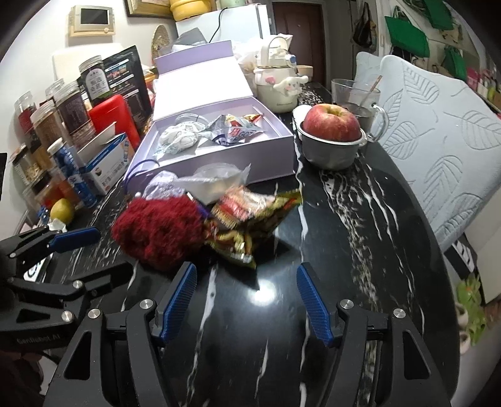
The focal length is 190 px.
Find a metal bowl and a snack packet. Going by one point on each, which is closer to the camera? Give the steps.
Metal bowl: pixel (326, 154), depth: about 22.2 cm
Snack packet: pixel (246, 218), depth: about 14.8 cm
Compare the depths: 14.8 < 22.2
Answer: snack packet
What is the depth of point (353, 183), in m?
0.230
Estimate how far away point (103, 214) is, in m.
0.257
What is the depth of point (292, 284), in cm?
15.7
